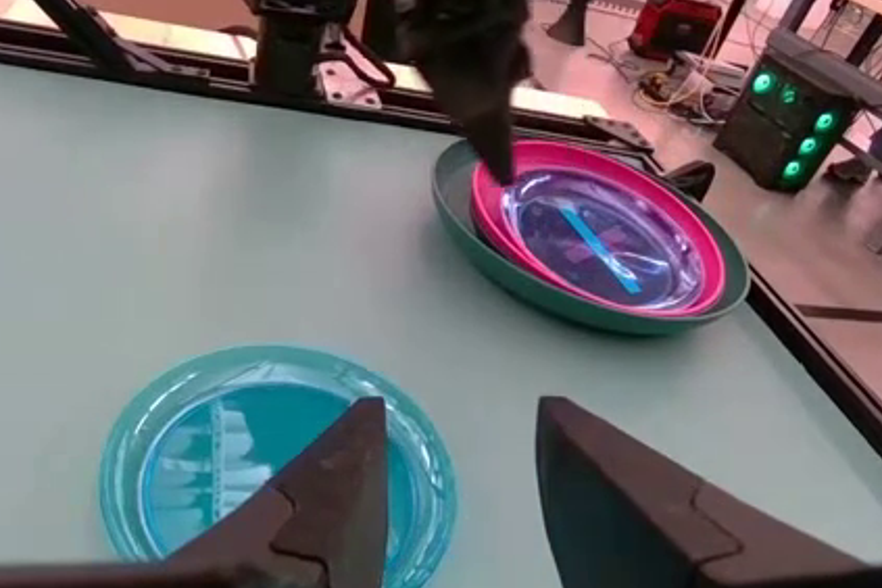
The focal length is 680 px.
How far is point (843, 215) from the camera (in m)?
3.393
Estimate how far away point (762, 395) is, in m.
0.456
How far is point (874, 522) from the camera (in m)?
0.389
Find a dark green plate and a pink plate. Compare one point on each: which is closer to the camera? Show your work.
Dark green plate: at (453, 169), depth ≈ 53.8 cm
Pink plate: at (653, 278), depth ≈ 48.2 cm
Compare the depths: 48.2 < 53.8
Closer: pink plate
